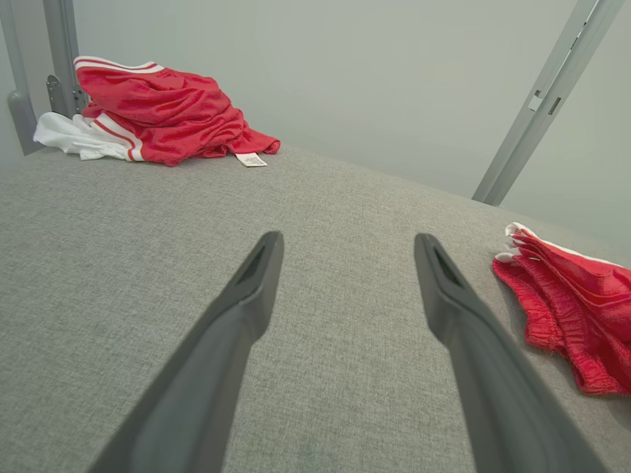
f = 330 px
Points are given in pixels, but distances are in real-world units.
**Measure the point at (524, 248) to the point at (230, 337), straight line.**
approx. 27.8 cm

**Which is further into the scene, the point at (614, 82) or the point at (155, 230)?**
the point at (614, 82)

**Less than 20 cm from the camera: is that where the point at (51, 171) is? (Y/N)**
N

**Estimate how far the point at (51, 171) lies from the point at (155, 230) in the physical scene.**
approx. 13.7 cm

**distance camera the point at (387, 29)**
approx. 59.2 cm

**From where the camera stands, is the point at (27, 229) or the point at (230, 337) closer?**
the point at (230, 337)

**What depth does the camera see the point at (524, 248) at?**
approx. 26.8 cm

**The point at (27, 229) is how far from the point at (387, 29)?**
approx. 62.6 cm

